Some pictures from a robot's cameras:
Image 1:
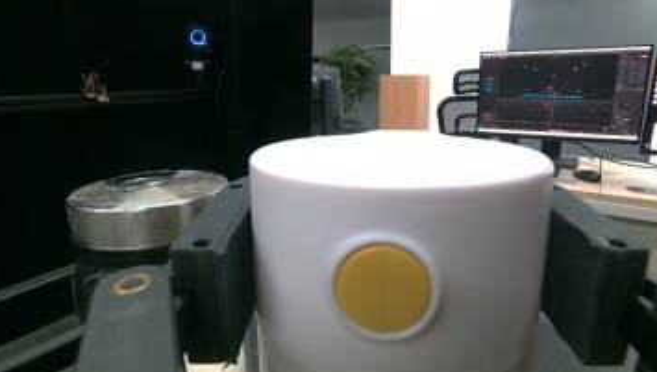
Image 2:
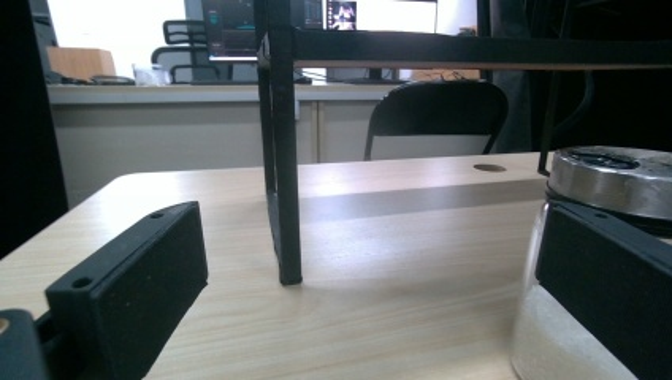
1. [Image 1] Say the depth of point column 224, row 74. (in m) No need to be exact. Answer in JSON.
{"estimate_m": 1.6}
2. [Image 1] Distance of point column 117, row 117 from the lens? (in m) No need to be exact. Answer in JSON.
{"estimate_m": 1.3}
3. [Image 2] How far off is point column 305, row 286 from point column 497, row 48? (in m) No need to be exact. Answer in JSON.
{"estimate_m": 0.2}
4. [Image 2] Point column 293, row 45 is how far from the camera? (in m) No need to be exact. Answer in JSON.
{"estimate_m": 0.2}
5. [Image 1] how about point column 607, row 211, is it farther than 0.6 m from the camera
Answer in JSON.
{"estimate": true}
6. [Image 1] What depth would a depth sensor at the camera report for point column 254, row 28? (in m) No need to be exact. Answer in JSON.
{"estimate_m": 1.5}
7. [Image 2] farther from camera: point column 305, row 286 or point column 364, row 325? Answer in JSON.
{"estimate": "point column 305, row 286"}
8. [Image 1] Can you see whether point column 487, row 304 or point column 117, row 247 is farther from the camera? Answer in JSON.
{"estimate": "point column 117, row 247"}
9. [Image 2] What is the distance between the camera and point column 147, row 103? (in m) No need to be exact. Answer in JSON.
{"estimate_m": 1.4}
